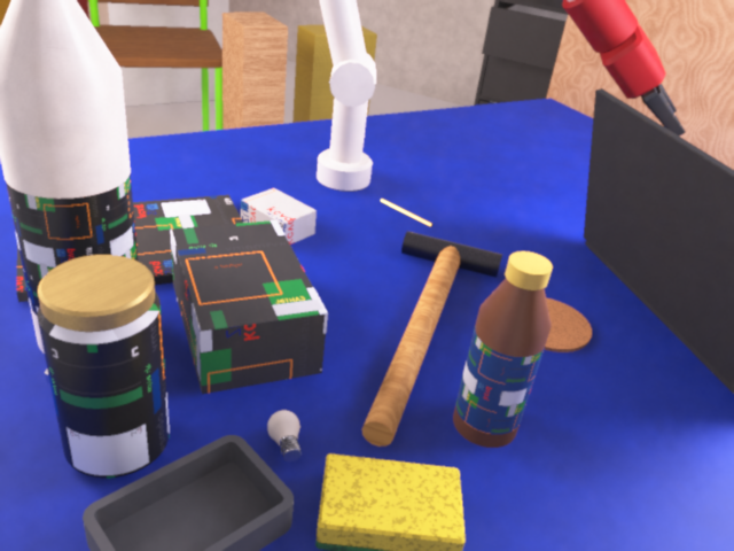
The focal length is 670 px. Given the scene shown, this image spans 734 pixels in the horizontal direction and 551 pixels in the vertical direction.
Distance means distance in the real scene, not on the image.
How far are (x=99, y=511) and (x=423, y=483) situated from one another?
211mm

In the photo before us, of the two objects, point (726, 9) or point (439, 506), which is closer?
point (439, 506)

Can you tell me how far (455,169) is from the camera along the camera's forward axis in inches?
39.08

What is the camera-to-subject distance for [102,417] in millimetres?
430

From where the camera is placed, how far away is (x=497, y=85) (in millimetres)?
2142

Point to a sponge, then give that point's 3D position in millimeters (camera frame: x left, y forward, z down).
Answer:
(389, 506), at (-15, 444, 153)

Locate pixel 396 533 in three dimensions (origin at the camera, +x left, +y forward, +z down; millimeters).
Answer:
(-19, 428, 164)

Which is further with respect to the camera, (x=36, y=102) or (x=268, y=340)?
(x=268, y=340)

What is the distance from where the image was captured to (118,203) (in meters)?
0.509

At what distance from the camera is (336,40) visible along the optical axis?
79.6 cm

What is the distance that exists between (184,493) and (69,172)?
0.236m

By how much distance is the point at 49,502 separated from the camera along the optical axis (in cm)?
44.7

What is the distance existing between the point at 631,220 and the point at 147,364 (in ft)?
1.724

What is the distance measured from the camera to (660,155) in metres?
0.641

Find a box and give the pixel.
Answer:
(281, 210)

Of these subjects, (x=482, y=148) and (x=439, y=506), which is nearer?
(x=439, y=506)

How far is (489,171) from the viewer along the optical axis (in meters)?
0.999

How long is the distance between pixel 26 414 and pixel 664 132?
59.8cm

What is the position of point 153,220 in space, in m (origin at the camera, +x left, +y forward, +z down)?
(0.238, 0.747, -0.061)

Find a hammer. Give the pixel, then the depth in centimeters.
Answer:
(421, 326), 61.4 centimeters
